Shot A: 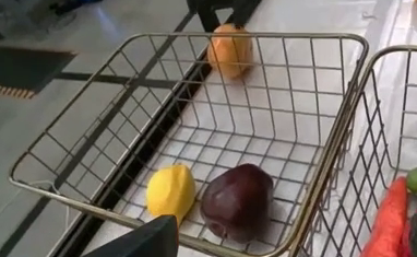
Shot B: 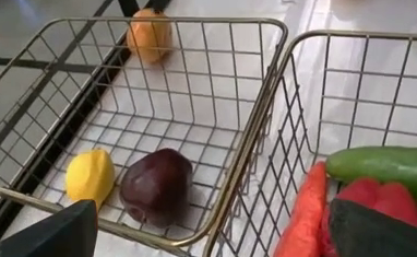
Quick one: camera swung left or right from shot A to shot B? Right.
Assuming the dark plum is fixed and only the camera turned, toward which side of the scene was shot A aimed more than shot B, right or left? Left.
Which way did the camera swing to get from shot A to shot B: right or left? Right.
